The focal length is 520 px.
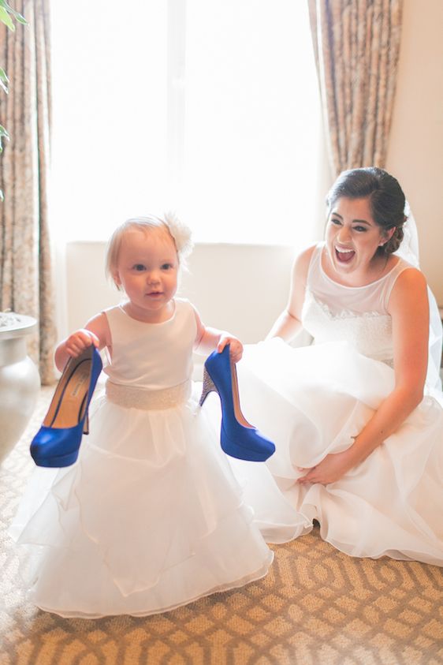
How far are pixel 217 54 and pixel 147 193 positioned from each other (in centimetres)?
88

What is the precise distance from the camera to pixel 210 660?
1.05 m

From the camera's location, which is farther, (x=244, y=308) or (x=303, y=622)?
(x=244, y=308)

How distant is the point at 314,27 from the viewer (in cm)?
275

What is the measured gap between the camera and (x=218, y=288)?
10.2 feet

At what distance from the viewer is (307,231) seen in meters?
2.99

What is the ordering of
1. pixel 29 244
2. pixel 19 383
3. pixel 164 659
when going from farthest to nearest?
pixel 29 244
pixel 19 383
pixel 164 659

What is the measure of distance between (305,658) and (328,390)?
2.29 ft

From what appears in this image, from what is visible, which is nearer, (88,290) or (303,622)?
(303,622)

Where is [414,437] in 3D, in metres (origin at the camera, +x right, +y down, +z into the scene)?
(0.55, 0.30, 1.47)

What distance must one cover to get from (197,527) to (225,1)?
287 centimetres

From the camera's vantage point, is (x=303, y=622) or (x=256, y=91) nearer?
(x=303, y=622)

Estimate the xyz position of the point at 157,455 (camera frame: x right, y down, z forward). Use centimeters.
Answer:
(-14, 27, 113)

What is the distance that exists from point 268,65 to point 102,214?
1274mm

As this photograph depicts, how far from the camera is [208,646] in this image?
3.54 feet

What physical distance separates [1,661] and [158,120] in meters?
2.71

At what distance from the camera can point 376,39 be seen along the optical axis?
8.91 feet

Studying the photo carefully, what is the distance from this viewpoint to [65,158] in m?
2.94

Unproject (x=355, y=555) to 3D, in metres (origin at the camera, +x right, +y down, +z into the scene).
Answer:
(0.36, 0.60, 1.39)

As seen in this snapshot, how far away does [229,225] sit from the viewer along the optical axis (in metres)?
3.14

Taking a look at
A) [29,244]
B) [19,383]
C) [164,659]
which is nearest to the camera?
[164,659]

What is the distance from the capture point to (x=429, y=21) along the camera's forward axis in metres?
2.78

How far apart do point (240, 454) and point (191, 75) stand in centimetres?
251
